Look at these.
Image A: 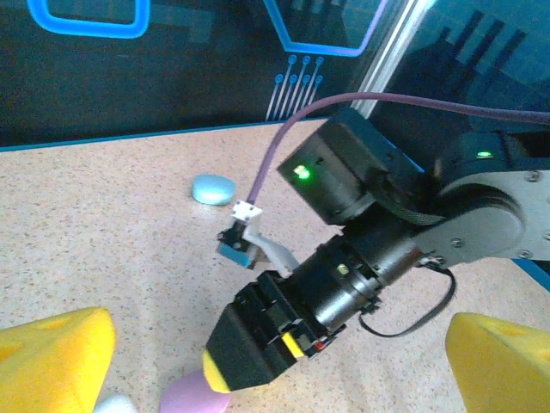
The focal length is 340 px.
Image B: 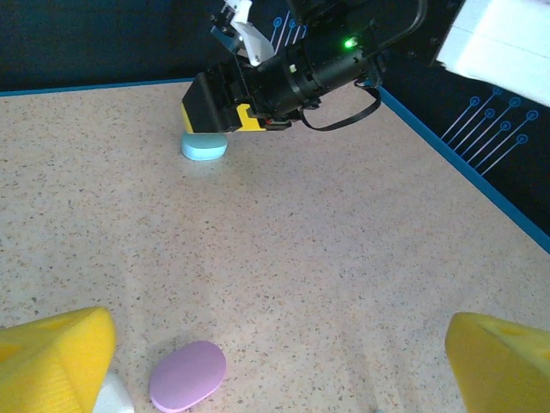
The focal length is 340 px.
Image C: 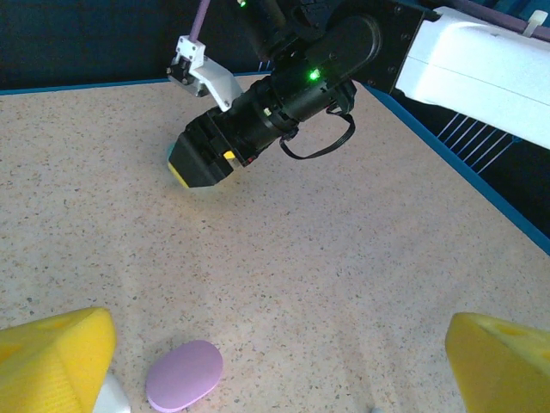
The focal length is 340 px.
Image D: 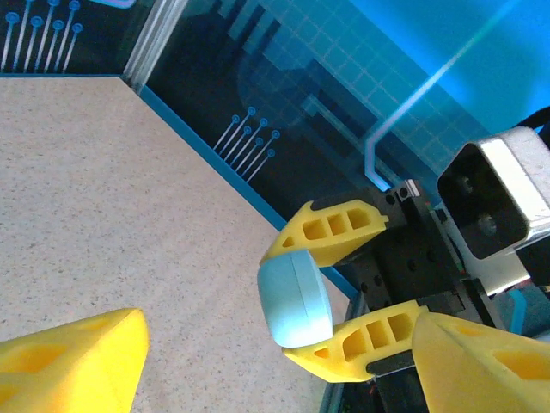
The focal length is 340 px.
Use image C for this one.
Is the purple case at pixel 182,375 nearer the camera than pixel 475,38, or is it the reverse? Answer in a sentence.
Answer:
Pixel 475,38 is nearer.
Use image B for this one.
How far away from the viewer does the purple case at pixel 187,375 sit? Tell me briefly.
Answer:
Estimated at 0.251 meters.
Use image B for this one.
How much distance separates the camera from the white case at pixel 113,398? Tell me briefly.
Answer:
About 0.231 meters from the camera.
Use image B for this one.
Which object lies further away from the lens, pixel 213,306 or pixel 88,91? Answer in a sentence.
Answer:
Pixel 88,91 is deeper.
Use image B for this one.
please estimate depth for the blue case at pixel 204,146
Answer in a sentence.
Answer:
The depth is 0.414 meters.
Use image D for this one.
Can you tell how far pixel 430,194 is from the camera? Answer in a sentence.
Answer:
That's 0.645 meters.
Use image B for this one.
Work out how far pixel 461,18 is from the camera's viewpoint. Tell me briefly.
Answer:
Somewhere near 0.226 meters.
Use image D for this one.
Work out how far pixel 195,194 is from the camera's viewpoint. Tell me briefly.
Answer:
0.629 meters, roughly.
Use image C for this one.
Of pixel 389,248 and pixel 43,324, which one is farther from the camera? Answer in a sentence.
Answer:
Pixel 389,248 is the more distant one.
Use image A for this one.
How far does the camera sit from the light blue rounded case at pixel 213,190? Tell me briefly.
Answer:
Looks like 0.461 meters.
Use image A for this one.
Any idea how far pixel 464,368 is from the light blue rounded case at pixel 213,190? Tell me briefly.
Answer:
Straight line: 0.406 meters.
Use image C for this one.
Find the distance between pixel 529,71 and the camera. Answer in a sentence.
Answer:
It's 0.208 meters away.
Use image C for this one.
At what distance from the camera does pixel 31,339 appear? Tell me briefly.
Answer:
0.071 meters.
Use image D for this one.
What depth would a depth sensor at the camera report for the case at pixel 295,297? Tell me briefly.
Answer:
0.135 meters, roughly.
